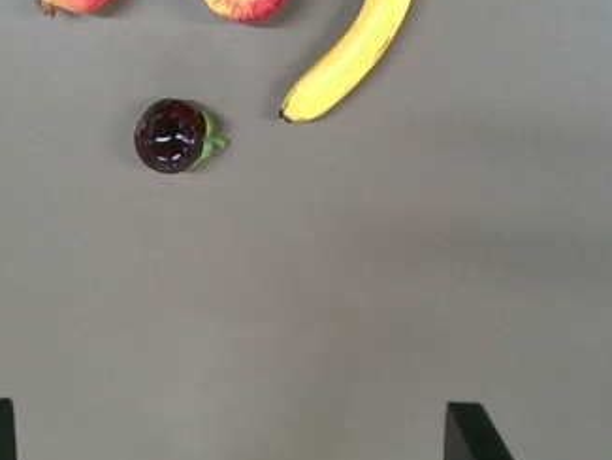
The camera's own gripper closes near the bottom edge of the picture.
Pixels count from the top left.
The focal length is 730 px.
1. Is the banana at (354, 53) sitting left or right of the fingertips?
right
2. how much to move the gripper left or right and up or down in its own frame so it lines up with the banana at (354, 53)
It's 73 mm to the right and 113 mm up.
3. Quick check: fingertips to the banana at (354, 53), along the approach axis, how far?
Looks like 426 mm.
